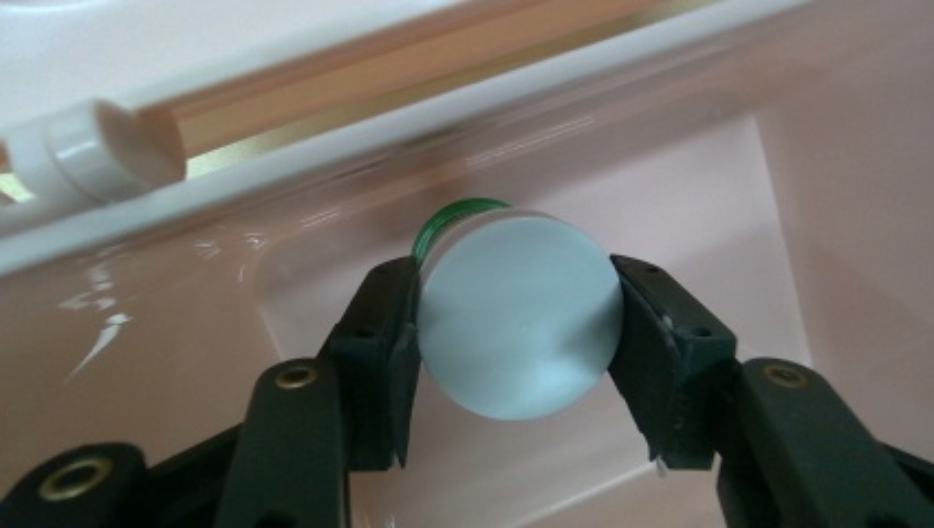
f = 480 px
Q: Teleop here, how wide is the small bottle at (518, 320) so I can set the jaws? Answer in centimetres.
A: Approximately 3.7 cm.
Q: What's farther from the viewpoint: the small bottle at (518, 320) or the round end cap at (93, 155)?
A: The small bottle.
